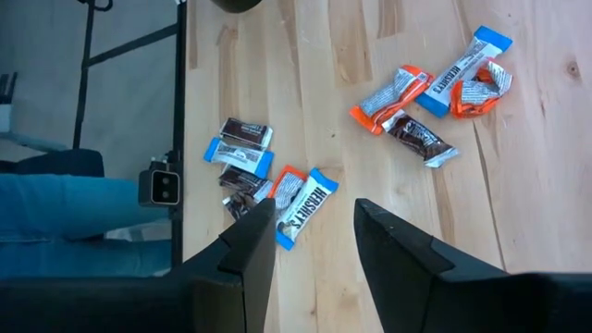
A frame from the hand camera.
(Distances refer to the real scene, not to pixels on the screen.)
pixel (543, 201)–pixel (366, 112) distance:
17 cm.
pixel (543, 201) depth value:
25 cm.
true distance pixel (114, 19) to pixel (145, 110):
82 cm.
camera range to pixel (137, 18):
192 cm.
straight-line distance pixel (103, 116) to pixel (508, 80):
216 cm.
